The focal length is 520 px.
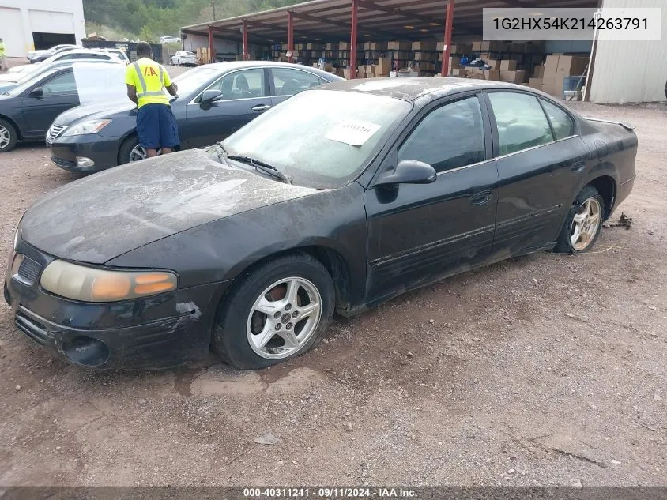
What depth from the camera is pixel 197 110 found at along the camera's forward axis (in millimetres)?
6798

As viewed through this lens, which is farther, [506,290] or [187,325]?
[506,290]

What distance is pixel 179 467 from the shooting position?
221cm

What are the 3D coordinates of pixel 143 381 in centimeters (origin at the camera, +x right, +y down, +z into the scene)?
(-99, 69, 274)

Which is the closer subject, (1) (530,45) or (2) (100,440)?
(2) (100,440)

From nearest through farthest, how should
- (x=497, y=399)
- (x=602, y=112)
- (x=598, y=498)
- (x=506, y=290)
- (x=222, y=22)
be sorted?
1. (x=598, y=498)
2. (x=497, y=399)
3. (x=506, y=290)
4. (x=602, y=112)
5. (x=222, y=22)

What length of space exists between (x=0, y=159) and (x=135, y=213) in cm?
712

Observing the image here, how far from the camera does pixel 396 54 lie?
25060 mm

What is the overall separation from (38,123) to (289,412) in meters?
8.52

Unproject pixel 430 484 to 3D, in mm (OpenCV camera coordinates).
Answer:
(402, 975, 2175)

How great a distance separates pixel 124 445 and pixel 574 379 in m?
2.34

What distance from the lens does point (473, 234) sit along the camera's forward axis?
3573 millimetres

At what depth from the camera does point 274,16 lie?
2669cm

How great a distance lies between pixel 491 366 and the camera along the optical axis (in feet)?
9.87

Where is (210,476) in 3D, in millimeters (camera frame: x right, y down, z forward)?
(-508, 938, 2166)

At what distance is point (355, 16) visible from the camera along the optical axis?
20156 mm

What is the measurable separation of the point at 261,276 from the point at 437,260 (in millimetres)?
1307

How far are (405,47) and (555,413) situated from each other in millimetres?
24793

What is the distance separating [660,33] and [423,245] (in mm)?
18382

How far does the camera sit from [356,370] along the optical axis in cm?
292

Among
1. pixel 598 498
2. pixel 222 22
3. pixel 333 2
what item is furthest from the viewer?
pixel 222 22

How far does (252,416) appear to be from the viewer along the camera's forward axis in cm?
252

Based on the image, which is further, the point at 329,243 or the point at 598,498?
the point at 329,243
